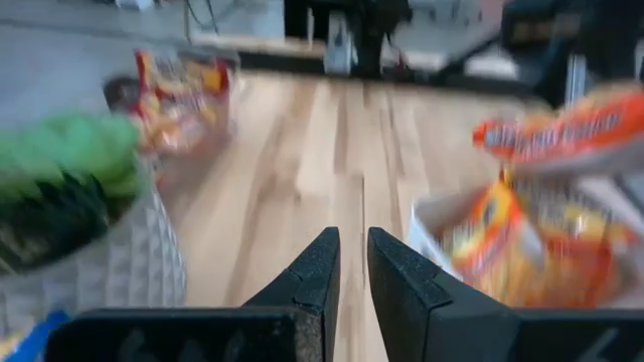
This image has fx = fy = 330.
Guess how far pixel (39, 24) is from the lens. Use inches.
117.9
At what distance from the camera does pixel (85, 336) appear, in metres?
0.036
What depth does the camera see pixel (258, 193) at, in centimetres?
40.4
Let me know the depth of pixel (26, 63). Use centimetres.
243.0
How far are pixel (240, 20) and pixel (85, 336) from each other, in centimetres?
380.4
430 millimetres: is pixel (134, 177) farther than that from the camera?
no
